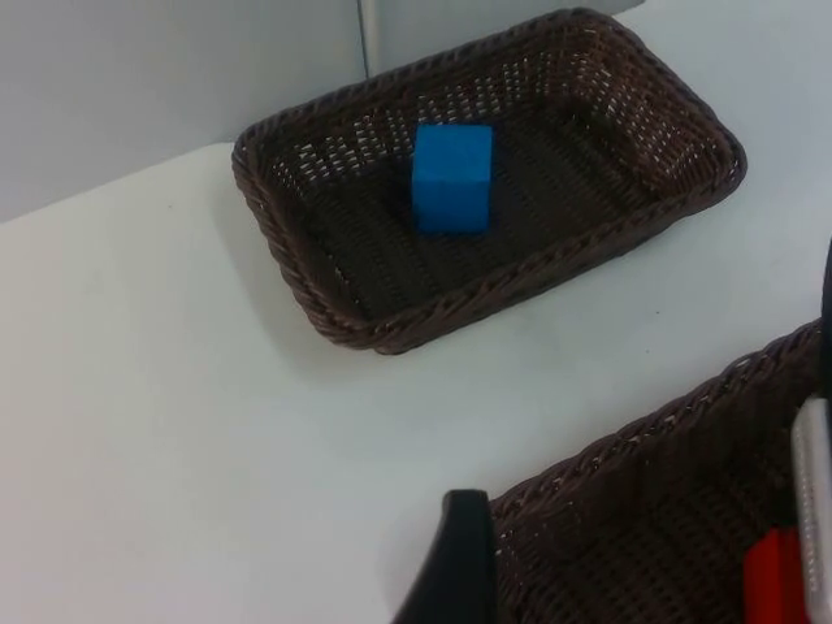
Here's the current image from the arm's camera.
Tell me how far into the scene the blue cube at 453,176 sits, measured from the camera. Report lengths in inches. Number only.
19.4

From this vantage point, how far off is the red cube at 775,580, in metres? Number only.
0.373

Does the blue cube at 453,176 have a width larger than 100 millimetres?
no

